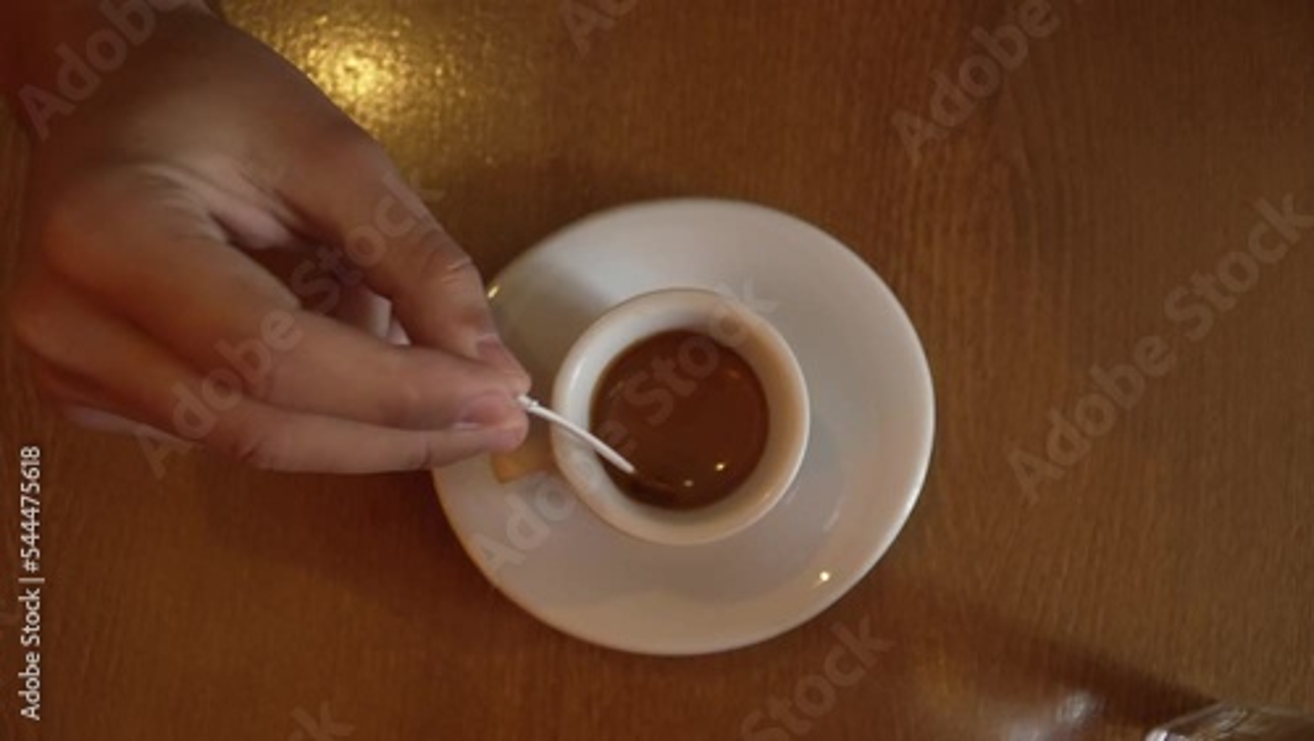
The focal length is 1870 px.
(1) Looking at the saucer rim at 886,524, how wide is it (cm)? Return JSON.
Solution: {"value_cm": 11.6}
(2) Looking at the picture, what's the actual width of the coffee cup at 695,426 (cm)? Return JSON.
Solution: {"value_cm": 6.2}
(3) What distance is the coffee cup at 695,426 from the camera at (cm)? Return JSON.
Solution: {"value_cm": 46.9}
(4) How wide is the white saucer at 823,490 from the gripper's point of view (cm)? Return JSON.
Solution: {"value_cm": 11.8}
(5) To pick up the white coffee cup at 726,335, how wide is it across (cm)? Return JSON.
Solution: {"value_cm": 6.2}
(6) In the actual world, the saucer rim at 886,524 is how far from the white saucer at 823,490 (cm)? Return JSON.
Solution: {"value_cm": 1.9}
